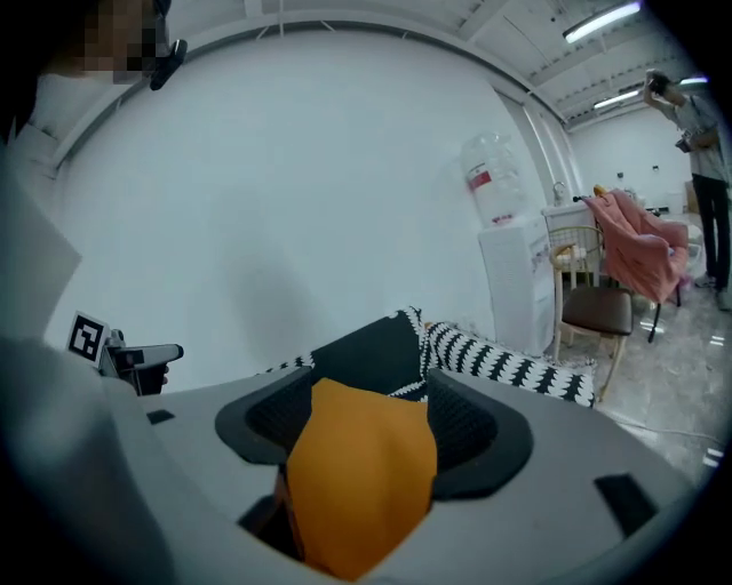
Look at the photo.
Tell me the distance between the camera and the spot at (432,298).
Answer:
79.7 centimetres
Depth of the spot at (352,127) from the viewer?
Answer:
62.6 centimetres
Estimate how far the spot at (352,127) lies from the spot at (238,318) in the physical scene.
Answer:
95.3 centimetres
